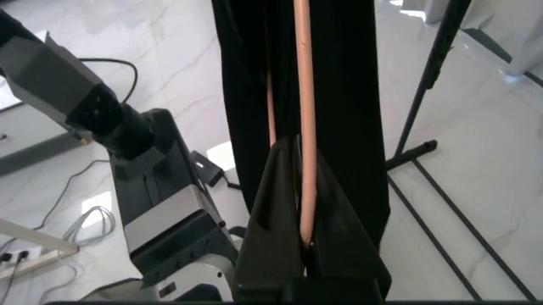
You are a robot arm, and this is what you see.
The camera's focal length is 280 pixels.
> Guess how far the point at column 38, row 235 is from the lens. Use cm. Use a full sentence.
The scene depth at the point at column 38, row 235 is 109.5 cm.
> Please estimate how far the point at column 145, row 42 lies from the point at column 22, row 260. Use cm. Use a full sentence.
distance from the point at column 145, row 42 to the point at column 22, row 260 is roughly 157.1 cm
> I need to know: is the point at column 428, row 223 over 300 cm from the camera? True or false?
false
